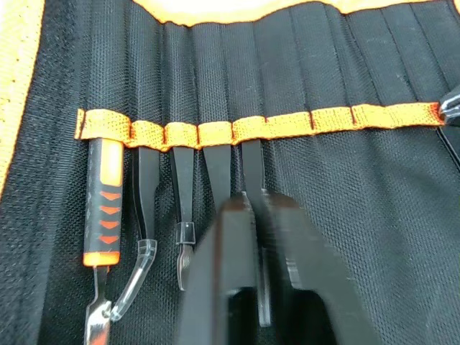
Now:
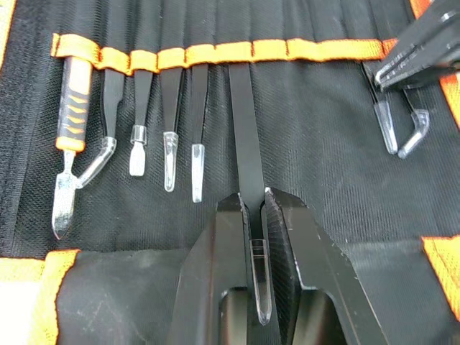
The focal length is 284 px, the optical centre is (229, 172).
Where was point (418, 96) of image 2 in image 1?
out of view
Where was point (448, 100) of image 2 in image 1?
out of view
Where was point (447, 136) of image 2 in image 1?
out of view
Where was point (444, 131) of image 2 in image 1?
out of view
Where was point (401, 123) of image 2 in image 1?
out of view
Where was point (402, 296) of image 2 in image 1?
out of view
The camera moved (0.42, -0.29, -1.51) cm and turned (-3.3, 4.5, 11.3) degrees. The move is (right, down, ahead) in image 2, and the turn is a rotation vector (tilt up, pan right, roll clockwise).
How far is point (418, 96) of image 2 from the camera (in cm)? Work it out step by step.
Same point in image 1: out of view, so can't triangulate
Depth by eye ~ 12.9 cm
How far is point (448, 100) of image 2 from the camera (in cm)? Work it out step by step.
Same point in image 1: out of view, so can't triangulate
Depth by eye ~ 12.7 cm
